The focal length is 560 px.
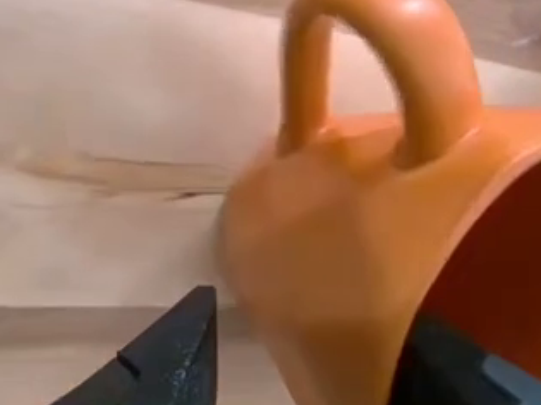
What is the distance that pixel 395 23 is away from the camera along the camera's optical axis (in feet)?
0.262

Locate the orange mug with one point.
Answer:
(485,247)

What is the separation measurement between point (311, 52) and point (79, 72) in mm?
68

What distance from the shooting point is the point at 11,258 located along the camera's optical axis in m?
0.147

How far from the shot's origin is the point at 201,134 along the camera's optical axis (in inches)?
6.30

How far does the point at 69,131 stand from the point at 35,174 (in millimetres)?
15

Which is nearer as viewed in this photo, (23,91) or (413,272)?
(413,272)

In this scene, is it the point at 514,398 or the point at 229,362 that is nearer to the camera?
the point at 514,398

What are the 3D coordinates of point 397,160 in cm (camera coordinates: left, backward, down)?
(-2.0, -8.9, -0.7)

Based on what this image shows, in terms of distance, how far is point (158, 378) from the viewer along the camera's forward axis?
0.216ft

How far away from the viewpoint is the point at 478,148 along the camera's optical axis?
81mm

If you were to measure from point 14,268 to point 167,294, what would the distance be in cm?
4.4

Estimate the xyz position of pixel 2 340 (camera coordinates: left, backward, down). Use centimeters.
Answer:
(7.5, -15.1, 3.9)

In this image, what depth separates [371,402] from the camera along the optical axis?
0.081m

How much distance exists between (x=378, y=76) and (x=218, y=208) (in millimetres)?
65

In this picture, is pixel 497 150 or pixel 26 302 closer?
pixel 497 150

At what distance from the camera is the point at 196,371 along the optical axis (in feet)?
0.235

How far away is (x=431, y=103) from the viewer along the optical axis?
81mm
